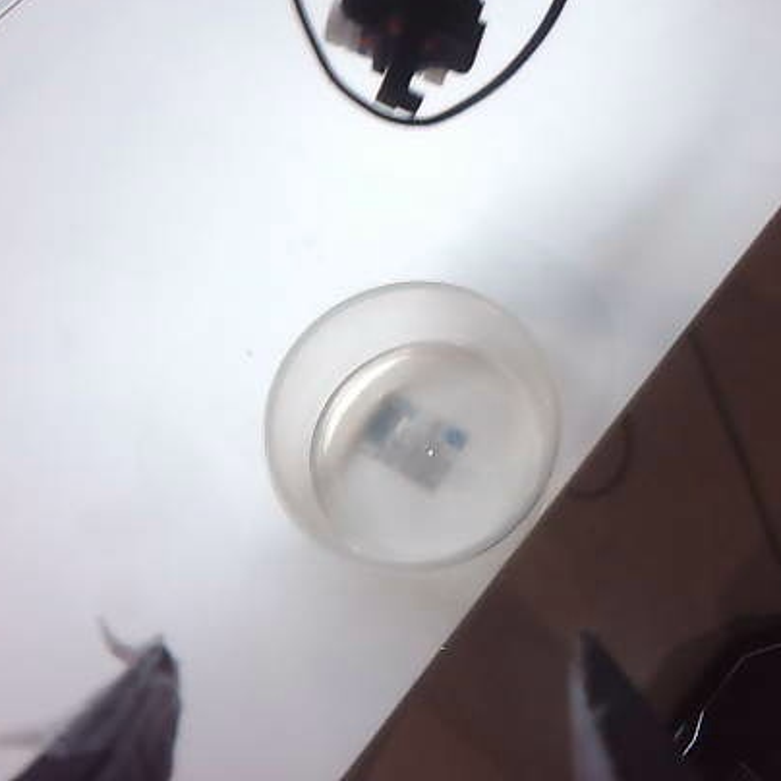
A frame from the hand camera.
Q1. What's the camera's distance to the box at (412,424)? Round it.
A1. 53 cm.

